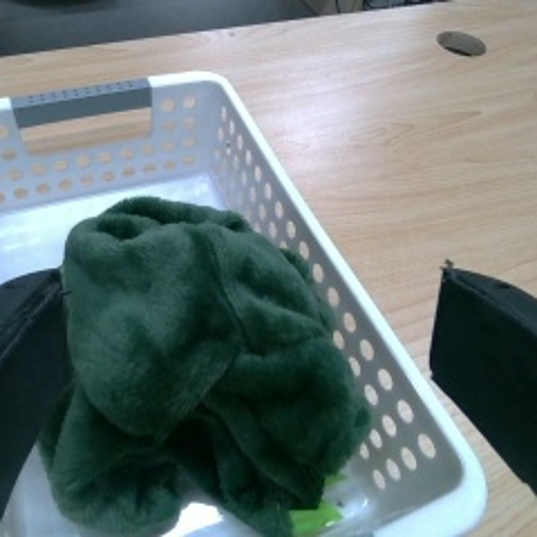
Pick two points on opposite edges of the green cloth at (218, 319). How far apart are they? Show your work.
Actual span ~ 12.7 cm
Edges: (197, 485), (232, 214)
Span in the image = sqrt((232 - 197)**2 + (485 - 214)**2) = 273 px
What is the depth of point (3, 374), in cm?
7.0
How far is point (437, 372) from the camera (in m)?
0.096
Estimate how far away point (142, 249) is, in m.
0.179
